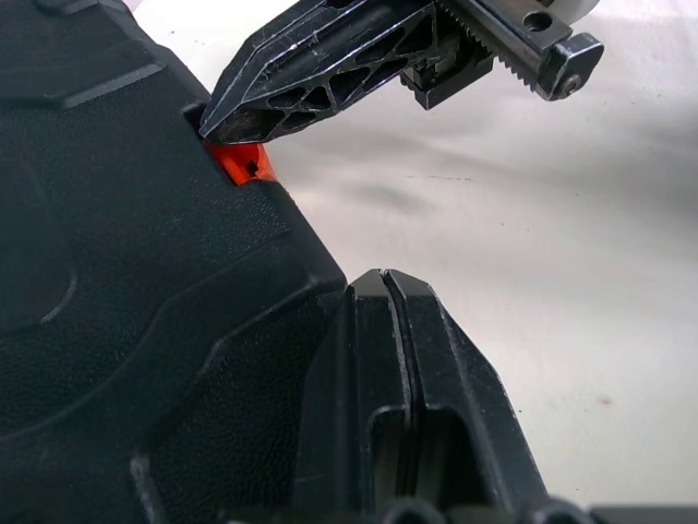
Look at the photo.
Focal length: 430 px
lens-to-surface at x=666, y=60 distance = 22.6 cm
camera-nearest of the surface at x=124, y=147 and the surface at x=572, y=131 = The surface at x=124, y=147
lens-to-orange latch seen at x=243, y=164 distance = 12.9 cm
